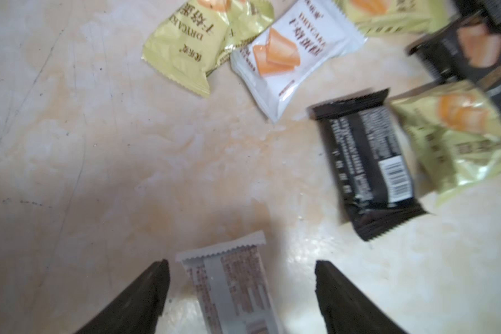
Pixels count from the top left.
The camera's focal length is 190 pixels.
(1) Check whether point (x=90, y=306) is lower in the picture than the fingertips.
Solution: Yes.
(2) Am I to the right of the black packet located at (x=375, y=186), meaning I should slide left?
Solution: No.
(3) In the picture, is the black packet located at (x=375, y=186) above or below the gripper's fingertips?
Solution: In the picture, the black packet located at (x=375, y=186) is above the gripper's fingertips.
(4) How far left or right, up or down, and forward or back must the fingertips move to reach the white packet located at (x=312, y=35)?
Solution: Looks like 0.050 m to the right, 0.104 m up and 0.091 m forward.
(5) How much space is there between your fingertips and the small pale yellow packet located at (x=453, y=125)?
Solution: I estimate 0.153 m.
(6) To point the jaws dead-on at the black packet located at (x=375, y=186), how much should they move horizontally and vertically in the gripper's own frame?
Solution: The alignment correction needed for the black packet located at (x=375, y=186) in the tool frame is 0.089 m to the right and 0.021 m up.
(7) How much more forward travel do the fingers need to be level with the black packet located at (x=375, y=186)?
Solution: Something like 0.042 m.
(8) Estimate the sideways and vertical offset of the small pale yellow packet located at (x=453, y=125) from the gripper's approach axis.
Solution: Aligning the claw with the small pale yellow packet located at (x=453, y=125) in gripper coordinates takes 0.133 m to the right and 0.056 m up.
